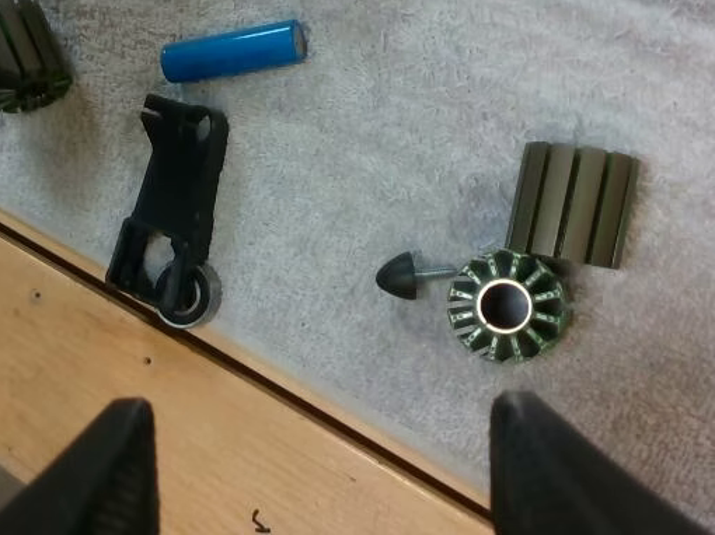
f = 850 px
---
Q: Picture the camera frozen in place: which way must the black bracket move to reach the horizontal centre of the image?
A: right
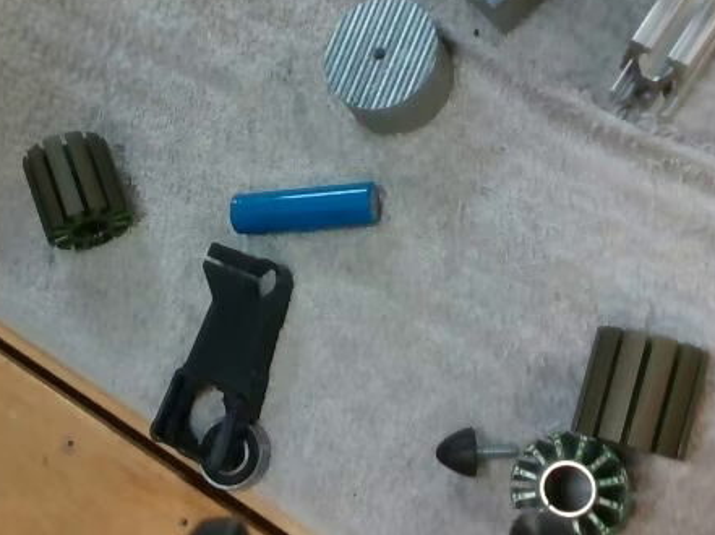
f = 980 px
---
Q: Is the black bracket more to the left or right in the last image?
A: left
